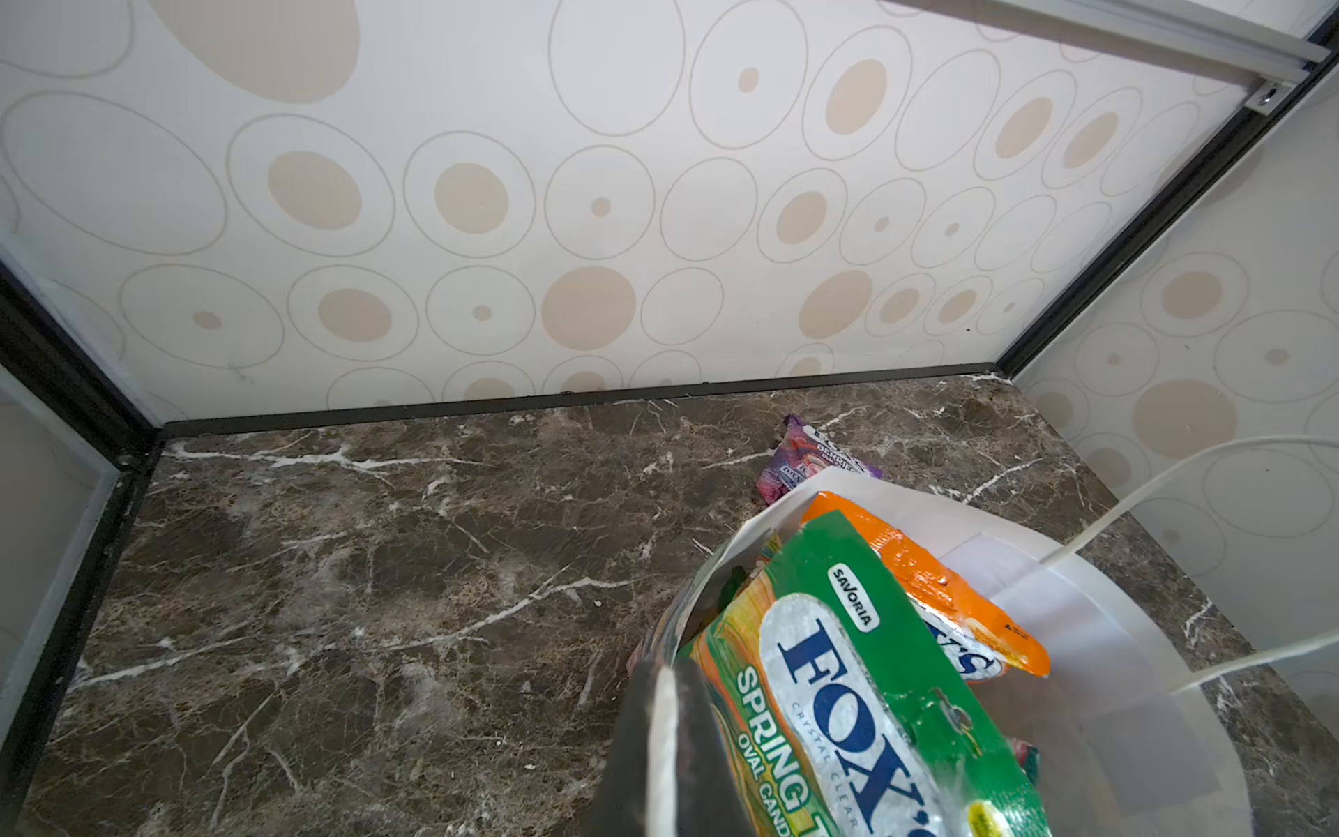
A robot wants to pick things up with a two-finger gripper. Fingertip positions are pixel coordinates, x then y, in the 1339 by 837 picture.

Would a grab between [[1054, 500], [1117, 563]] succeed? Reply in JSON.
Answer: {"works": true}

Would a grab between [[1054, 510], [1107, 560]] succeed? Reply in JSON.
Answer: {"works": true}

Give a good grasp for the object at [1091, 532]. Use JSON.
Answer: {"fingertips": [[1064, 516], [1097, 551]]}

